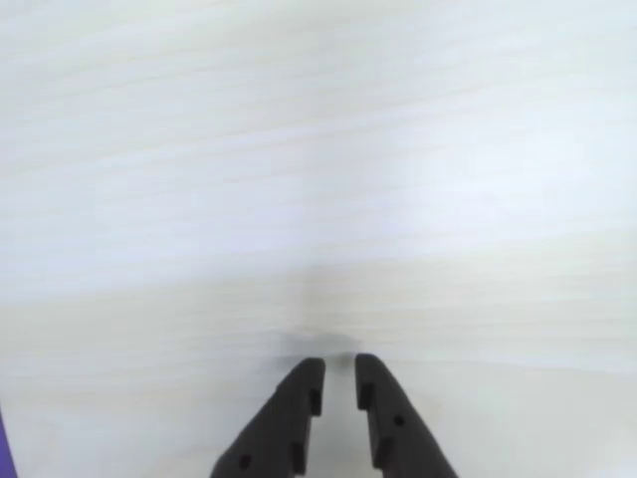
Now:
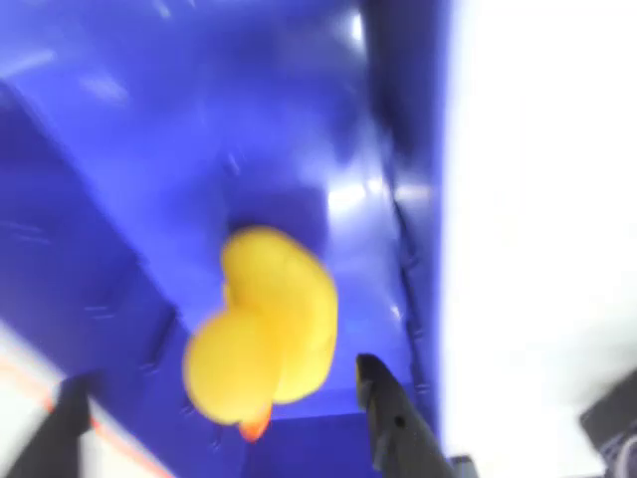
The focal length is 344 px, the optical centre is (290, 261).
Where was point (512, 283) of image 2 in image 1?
[198, 375]
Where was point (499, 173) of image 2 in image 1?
[174, 230]
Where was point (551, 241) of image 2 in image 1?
[238, 326]
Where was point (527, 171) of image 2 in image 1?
[204, 233]
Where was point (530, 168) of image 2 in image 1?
[206, 230]
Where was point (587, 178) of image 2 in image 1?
[271, 253]
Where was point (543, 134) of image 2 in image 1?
[218, 195]
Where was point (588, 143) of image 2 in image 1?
[267, 212]
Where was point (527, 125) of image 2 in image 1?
[199, 182]
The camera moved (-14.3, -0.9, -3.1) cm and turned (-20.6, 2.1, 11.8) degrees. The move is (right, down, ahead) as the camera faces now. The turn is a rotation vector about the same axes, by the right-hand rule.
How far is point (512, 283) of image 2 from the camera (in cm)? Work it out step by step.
In image 1: (198, 375)
Lens distortion: small
With the camera's turn undone = (198, 375) rotated by (20.6, -2.1, -11.8) degrees = (202, 265)
Parallax in x = 202 - 512 = -310 px
Pixels from centre = 202 - 290 = -88 px
Depth = (focal length * move right - pixels from centre * move ahead) / parallax = (344 * (-14.3) - (-88) * (-3.1)) / (-310) = (-4919.2 - 272.8) / (-310) = -5192 / (-310) = 16.7 cm
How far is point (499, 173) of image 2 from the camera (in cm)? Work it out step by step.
In image 1: (174, 230)
Lens distortion: small
With the camera's turn undone = (174, 230) rotated by (20.6, -2.1, -11.8) degrees = (130, 125)
Parallax in x = 130 - 499 = -369 px
Pixels from centre = 130 - 290 = -160 px
Depth = (focal length * move right - pixels from centre * move ahead) / parallax = (344 * (-14.3) - (-160) * (-3.1)) / (-369) = (-4919.2 - 496) / (-369) = -5415.2 / (-369) = 14.7 cm
